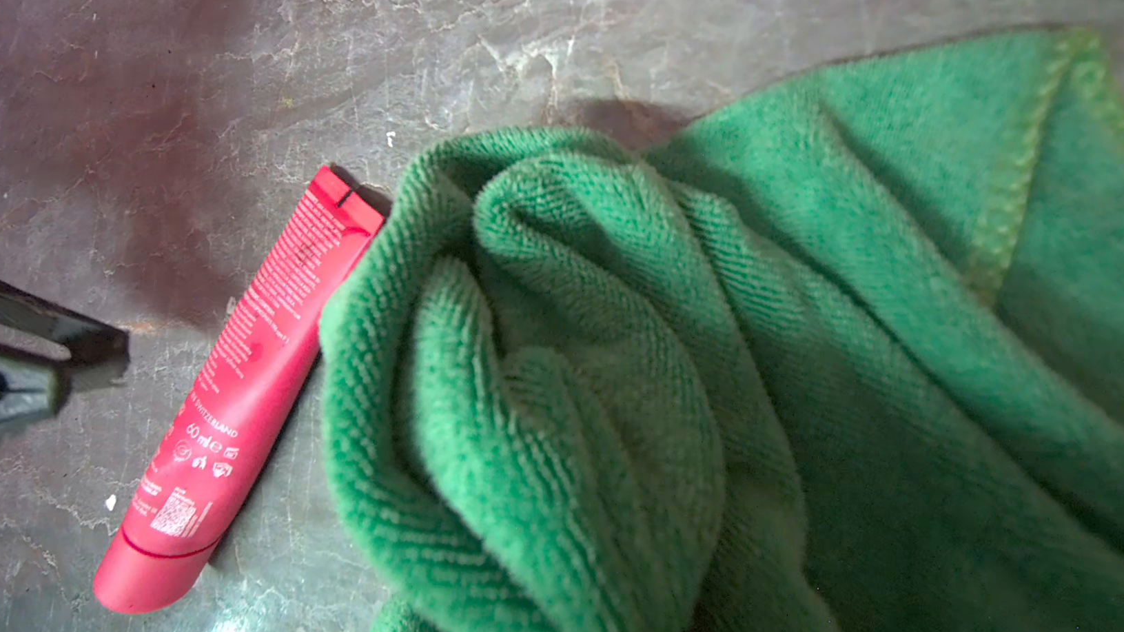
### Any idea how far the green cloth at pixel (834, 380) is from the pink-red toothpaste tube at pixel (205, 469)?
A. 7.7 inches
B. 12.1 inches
A

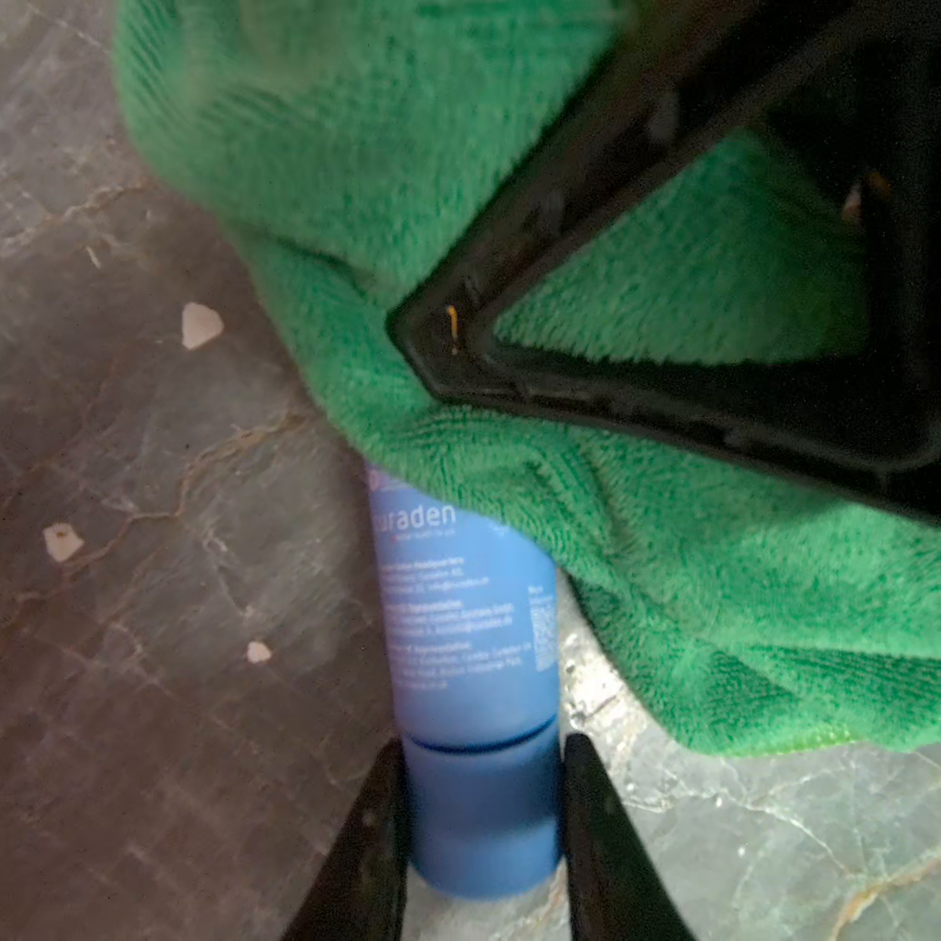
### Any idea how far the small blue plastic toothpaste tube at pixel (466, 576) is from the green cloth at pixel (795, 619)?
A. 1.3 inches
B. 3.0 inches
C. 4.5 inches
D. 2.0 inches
D

